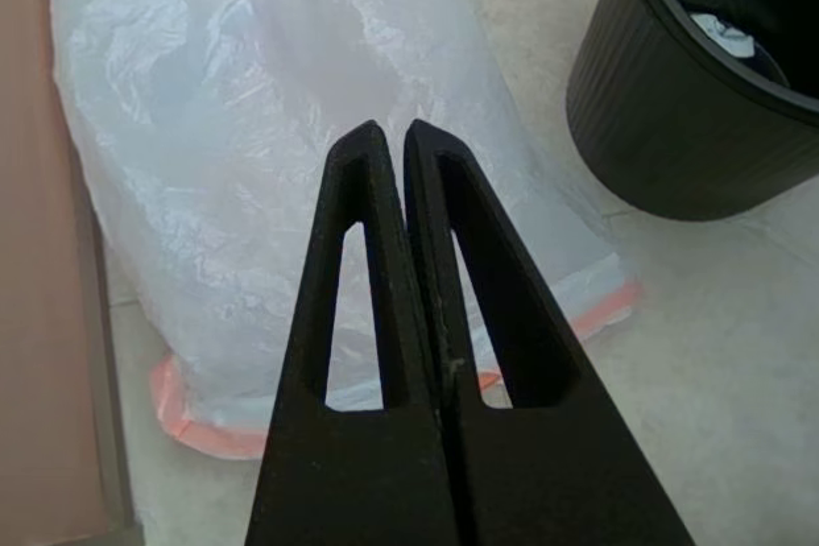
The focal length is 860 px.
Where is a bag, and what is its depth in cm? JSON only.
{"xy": [223, 75], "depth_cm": 66.3}
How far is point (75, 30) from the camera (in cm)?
62.5
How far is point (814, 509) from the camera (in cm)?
63.2
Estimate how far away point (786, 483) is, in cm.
63.8
